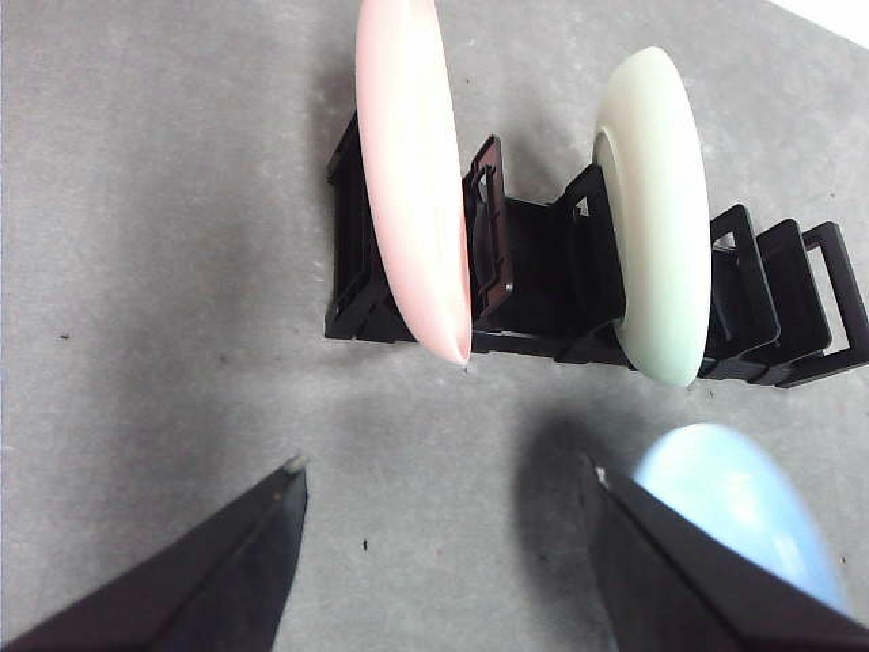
**Question:** How much do the fingers need to go left or right to get in line with the pale green plate at (664, 204)?
**Answer:** Right by 10.4 cm.

**Question:** If the gripper moves 33 cm in the direction it points, is it still short of the blue plate at (740, 504), or not? Yes or no?
**Answer:** No.

**Question:** Calculate the tool-frame translation, excluding approach, that aligns the gripper with the blue plate at (740, 504).
**Answer:** Right by 16.8 cm and down by 14.9 cm.

**Question:** Lateral shift needed to align the end effector with the pink plate at (414, 163)?
**Answer:** Left by 1.2 cm.

**Question:** How far are the pincers' tips from the rack at (543, 272)?
**Answer:** 33.5 cm.

